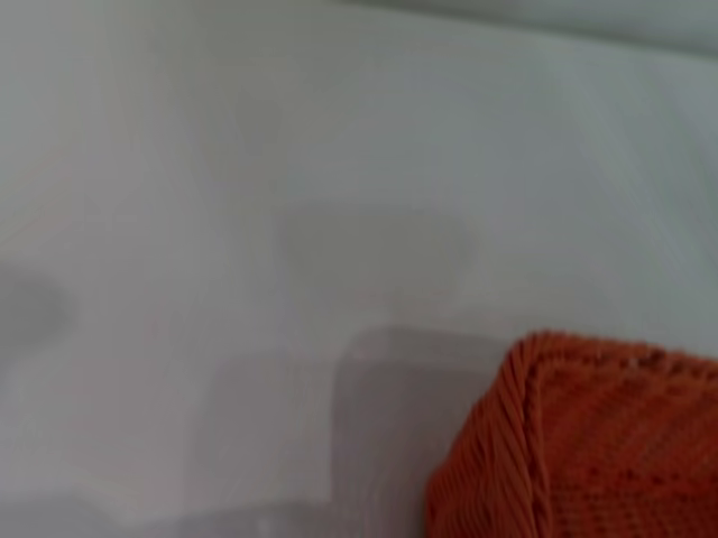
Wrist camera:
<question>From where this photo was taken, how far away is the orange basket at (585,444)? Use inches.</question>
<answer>12.2 in</answer>
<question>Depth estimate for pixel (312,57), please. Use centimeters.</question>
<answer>38.6 cm</answer>
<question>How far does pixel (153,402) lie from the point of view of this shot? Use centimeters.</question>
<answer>26.0 cm</answer>
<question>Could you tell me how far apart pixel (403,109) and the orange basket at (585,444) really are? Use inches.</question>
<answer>8.4 in</answer>
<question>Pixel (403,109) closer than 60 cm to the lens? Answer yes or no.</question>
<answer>yes</answer>
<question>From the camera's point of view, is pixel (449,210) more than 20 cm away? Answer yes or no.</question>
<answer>yes</answer>
